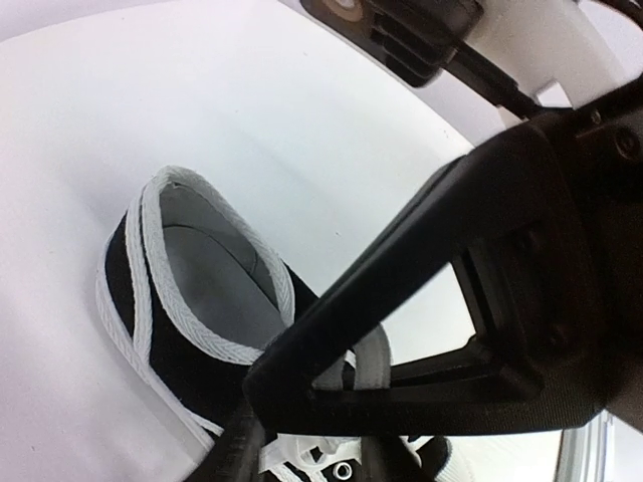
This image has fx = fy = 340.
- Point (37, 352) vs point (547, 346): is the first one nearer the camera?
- No.
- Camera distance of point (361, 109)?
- 0.397 metres or so.
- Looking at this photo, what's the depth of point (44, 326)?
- Approximately 0.137 metres.
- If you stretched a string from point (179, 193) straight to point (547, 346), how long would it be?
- My estimate is 0.130 metres.
